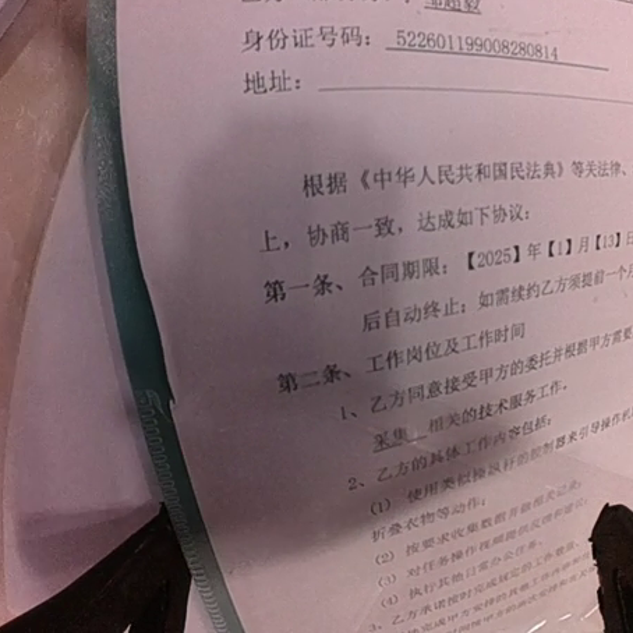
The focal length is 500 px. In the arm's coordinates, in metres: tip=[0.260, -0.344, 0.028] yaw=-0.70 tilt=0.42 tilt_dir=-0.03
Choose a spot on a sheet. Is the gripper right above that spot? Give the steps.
Sheet: at (480, 246)
Going straight down, the gripper lands at: (366, 502)
Error right in the image ≈ 0.026 m
Error up in the image ≈ 0.058 m
Image right, in the arm's axes = (cos(yaw), sin(yaw)) = (cos(-0.70), sin(-0.70)) = (0.765, -0.644)
Image up, in the arm's axes = (-sin(yaw), cos(yaw)) = (0.644, 0.765)
Move = error right * image right + error up * image up = 0.026 * (0.765, -0.644) + 0.058 * (0.644, 0.765) = (0.057, 0.028) m
Goal = tip + move = (0.260, -0.344) + (0.057, 0.028) = (0.317, -0.316) m
Length of the move = sqrt(0.057^2 + 0.028^2) = 0.064 m
Lined up (within 0.02 m)? 0.064 >= 0.02, so no
